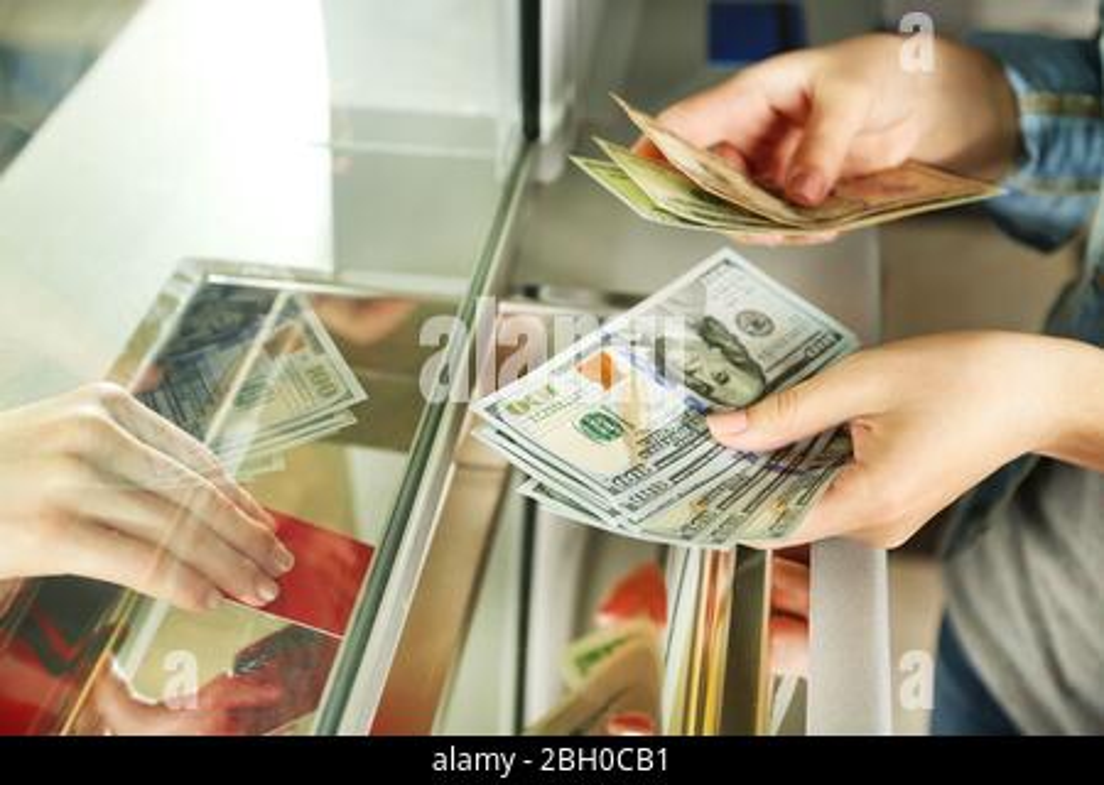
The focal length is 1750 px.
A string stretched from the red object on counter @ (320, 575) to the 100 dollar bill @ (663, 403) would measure 6.1 inches.
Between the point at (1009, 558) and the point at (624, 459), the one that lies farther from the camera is the point at (1009, 558).
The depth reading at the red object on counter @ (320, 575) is 24.5 inches.
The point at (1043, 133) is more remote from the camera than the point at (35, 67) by 8.0 inches.
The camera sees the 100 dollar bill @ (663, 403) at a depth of 27.0 inches.
